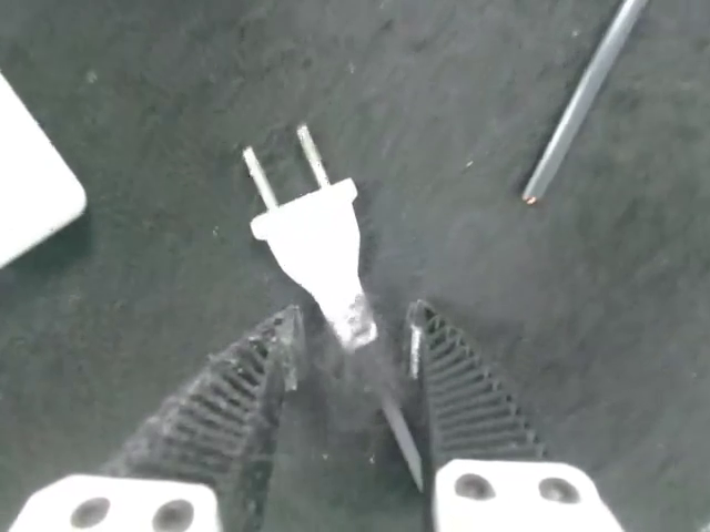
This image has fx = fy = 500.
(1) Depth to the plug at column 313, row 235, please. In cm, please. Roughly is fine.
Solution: 12 cm
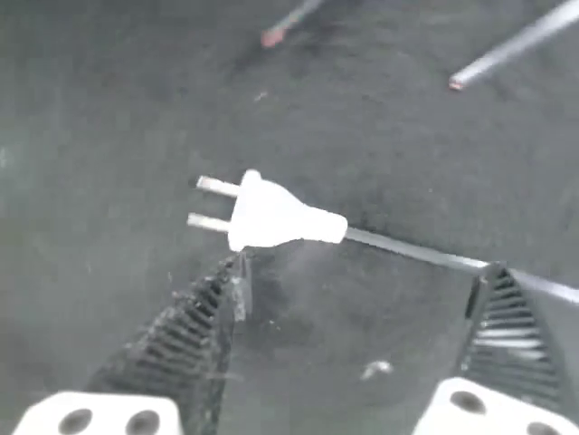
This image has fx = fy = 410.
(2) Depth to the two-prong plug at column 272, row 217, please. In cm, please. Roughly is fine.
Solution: 14 cm
